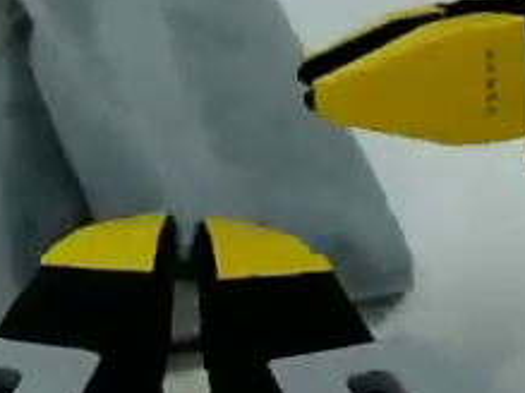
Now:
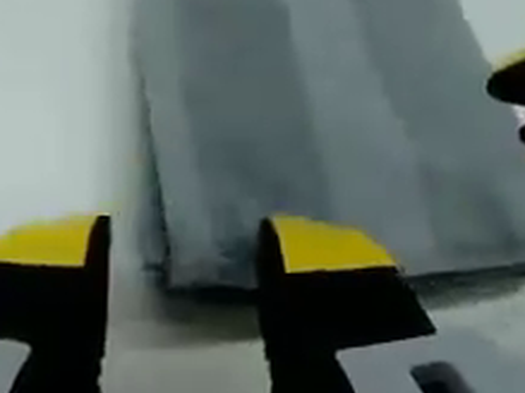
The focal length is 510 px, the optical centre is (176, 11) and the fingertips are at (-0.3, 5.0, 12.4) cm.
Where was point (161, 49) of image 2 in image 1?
out of view
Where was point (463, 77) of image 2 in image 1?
[299, 114]
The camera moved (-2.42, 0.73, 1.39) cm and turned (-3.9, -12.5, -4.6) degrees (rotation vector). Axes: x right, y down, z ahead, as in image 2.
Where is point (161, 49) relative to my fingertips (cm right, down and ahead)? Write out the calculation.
In image 1: out of view, so can't triangulate
Depth by eye ≈ 17.7 cm
Right of the camera = (x - centre x) · depth / focal length = (161 - 176) · 17.7 / 510 = -0.5 cm
Down from the camera = (y - centre y) · depth / focal length = (49 - 11) · 17.7 / 510 = 1.3 cm
From the fingertips = (right, down, depth) - fingertips = (-0.5, 1.3, 17.7) - (-0.3, 5.0, 12.4) = (-0.2, -3.7, 5.3) cm
If I closed now, would that point be between the fingertips? no
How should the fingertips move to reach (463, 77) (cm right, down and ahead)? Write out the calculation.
In image 1: (299, 114)
Lens distortion: too large to triangulate
Depth by eye ≈ 22.0 cm
Right of the camera ≈ 14.1 cm
Down from the camera ≈ 3.2 cm
From the fingertips = (right, down, depth) - fingertips = (14.1, 3.2, 22.0) - (-0.3, 5.0, 12.4) = (14.4, -1.8, 9.6) cm
If I closed now, would that point be between the fingertips? no
